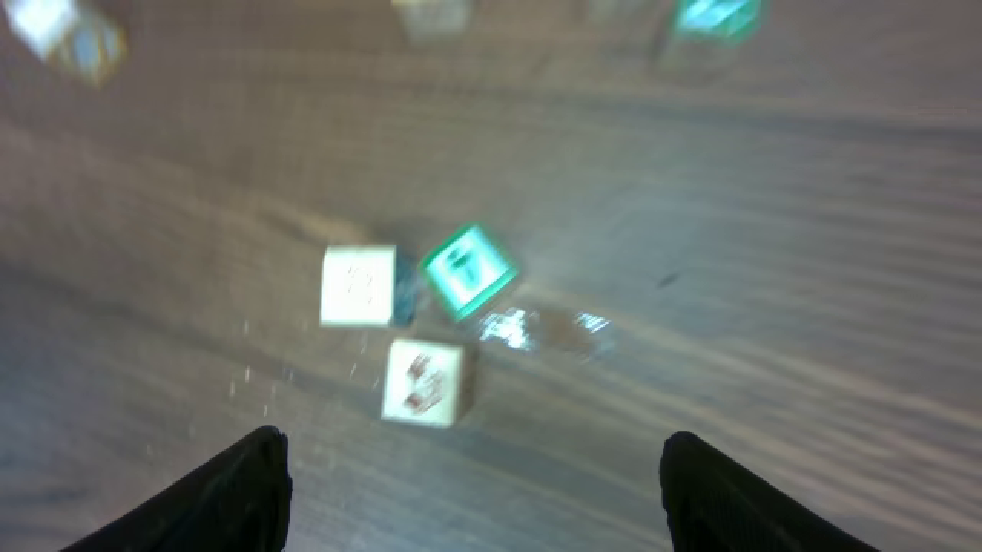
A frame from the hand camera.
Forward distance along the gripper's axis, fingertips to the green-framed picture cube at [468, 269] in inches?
4.3
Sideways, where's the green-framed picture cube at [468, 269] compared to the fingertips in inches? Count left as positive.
0.3
